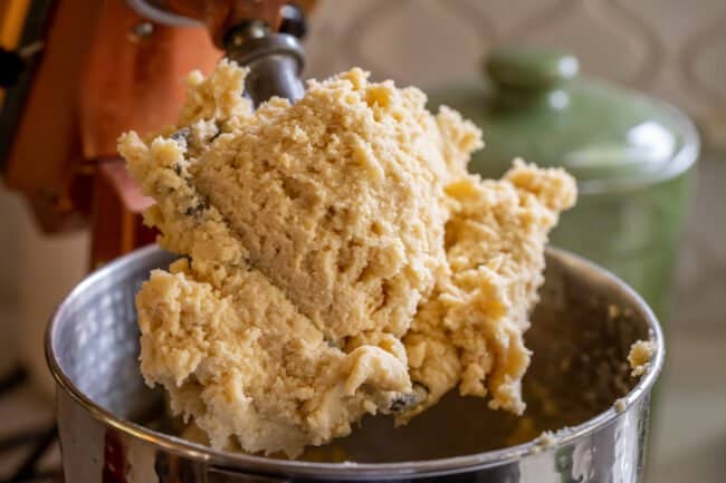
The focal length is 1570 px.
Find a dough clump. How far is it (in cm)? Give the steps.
Position in the image: (333, 261)
Edges: (152, 274), (541, 261)
Apparent span = √((541 - 152)² + (274 - 261)²) = 389 px
Real span ≈ 14.3 cm
Distance from the camera = focal length × real span / apparent span = 1570 × 14.3 / 389 = 57.7 cm
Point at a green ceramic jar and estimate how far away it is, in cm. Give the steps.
Position in the image: (592, 150)
Edges: (487, 58), (677, 243)
Apparent span = √((677 - 487)² + (243 - 58)²) = 265 px
Real span ≈ 15.0 cm
Distance from the camera = focal length × real span / apparent span = 1570 × 15.0 / 265 = 88.9 cm
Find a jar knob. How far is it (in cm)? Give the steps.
Position in the image: (529, 67)
Edges: (485, 66), (579, 69)
Apparent span = √((579 - 485)² + (69 - 66)²) = 94 px
Real span ≈ 5.4 cm
Distance from the camera = focal length × real span / apparent span = 1570 × 5.4 / 94 = 90.2 cm
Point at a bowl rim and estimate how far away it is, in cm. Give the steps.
Position in the image: (357, 467)
Edges: (58, 387), (648, 392)
Apparent span = √((648 - 58)² + (392 - 387)²) = 590 px
Real span ≈ 20.2 cm
Distance from the camera = focal length × real span / apparent span = 1570 × 20.2 / 590 = 53.8 cm
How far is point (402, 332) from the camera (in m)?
0.596
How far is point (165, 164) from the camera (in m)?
0.573
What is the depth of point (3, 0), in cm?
73.0
